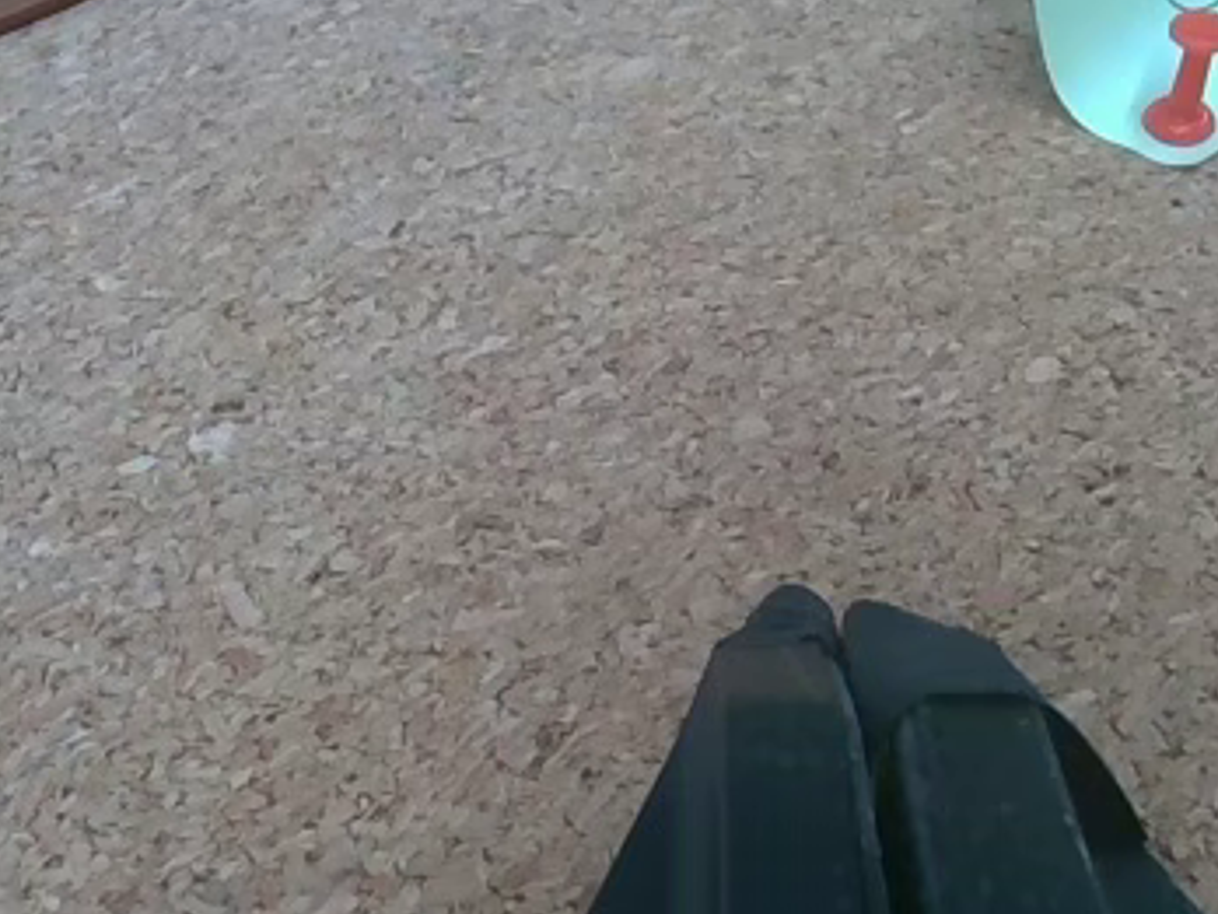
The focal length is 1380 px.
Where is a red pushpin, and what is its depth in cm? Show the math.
Position in the image: (1177, 120)
Edges: (1173, 146), (1204, 9)
Size in pixels = sqrt((1204 - 1173)^2 + (146 - 9)^2) = 140 px
Physical size: about 1.4 cm
Distance from the camera = focal length * physical size / size in pixels = 1380 * 1.4 / 140 = 13.8 cm
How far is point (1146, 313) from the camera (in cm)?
13.0
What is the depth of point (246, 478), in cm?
12.0
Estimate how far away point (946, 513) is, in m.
0.116
